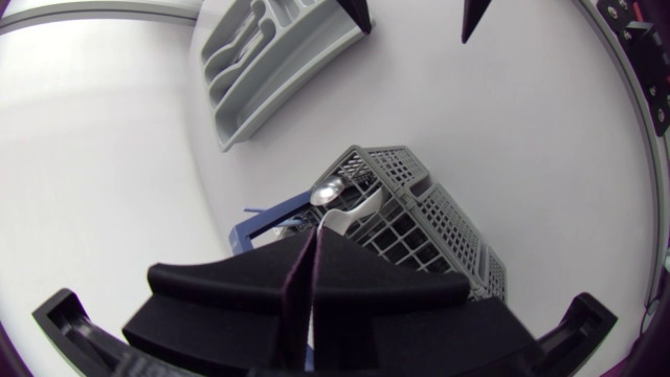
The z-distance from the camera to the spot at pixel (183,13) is 580 mm.
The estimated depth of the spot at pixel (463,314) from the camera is 35 mm.
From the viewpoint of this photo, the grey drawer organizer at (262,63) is 356 mm away.
